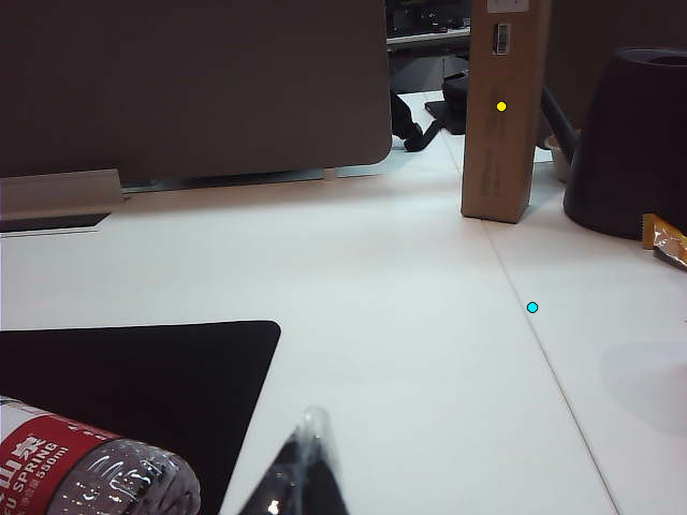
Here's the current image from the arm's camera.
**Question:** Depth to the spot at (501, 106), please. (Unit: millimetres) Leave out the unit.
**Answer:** 519

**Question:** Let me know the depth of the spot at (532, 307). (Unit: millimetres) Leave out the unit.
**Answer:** 412

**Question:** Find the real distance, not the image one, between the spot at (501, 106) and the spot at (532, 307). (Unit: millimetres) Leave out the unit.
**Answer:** 228

